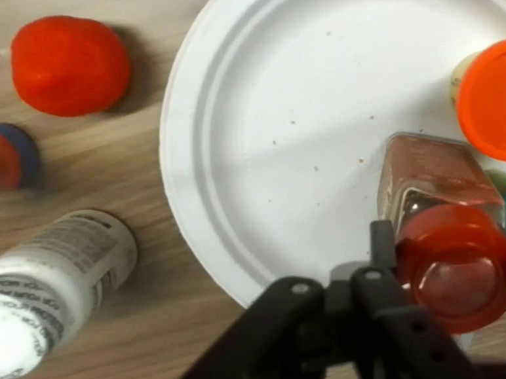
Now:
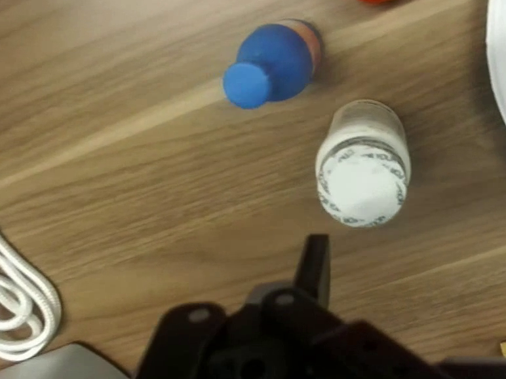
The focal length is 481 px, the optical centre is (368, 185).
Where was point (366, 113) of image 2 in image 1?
[52, 237]
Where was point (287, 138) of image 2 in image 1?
[5, 245]
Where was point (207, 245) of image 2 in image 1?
out of view
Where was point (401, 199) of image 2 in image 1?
[40, 350]
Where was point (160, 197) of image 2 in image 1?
out of view
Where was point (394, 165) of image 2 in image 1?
[26, 314]
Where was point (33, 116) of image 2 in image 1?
out of view
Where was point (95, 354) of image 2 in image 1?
out of view
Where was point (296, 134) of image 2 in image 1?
[16, 242]
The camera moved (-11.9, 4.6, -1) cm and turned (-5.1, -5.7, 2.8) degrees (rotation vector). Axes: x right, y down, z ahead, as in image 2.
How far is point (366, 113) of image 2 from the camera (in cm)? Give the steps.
Same point in image 1: (52, 237)
Lens distortion: small
Corrected for the turn = (52, 237) rotated by (5.1, 5.7, -2.8) degrees = (120, 206)
Shift in x = 120 - 366 = -246 px
Pixels from centre = 120 - 368 = -248 px
Depth = (focal length * move right - pixels from centre * move ahead) / shift = (481 * (-11.9) - (-248) * (-1)) / (-246) = (-5723.9 - 248) / (-246) = -5971.9 / (-246) = 24.3 cm
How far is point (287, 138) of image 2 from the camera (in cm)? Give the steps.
Same point in image 1: (5, 245)
Lens distortion: small
Corrected for the turn = (5, 245) rotated by (5.1, 5.7, -2.8) degrees = (80, 215)
Shift in x = 80 - 287 = -207 px
Pixels from centre = 80 - 368 = -288 px
Depth = (focal length * move right - pixels from centre * move ahead) / shift = (481 * (-11.9) - (-288) * (-1)) / (-207) = (-5723.9 - 288) / (-207) = -6011.9 / (-207) = 29.0 cm
